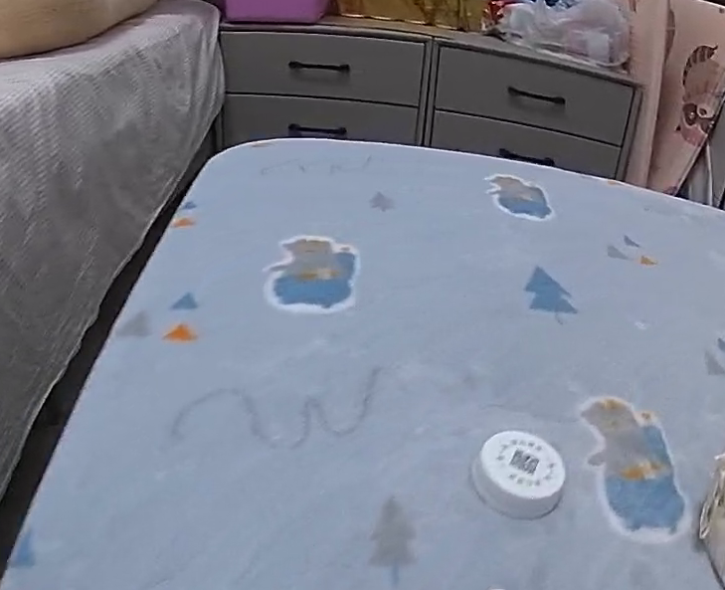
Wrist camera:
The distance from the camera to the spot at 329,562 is 204 mm.
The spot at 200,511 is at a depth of 217 mm.
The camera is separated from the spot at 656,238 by 492 mm.
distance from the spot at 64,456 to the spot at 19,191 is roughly 502 mm
